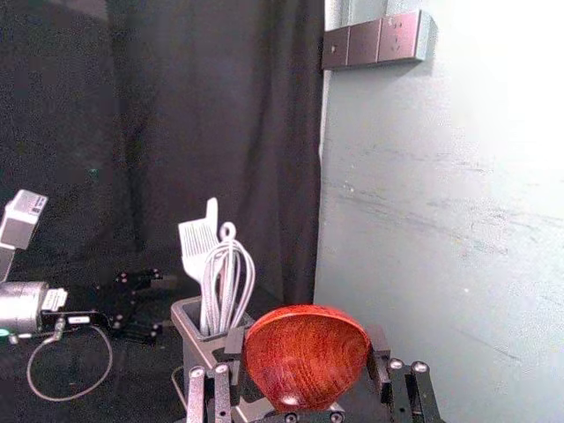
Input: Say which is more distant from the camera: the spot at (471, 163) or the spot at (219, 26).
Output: spot at (219, 26)
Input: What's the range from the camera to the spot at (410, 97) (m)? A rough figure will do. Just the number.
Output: 0.73
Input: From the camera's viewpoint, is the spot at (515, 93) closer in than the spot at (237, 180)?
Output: yes
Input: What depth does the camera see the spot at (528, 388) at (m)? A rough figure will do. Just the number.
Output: 0.62
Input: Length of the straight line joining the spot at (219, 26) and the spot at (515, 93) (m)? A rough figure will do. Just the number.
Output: 0.62
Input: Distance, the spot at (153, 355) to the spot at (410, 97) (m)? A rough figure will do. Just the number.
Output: 0.69
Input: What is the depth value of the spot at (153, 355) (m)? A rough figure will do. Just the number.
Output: 0.50
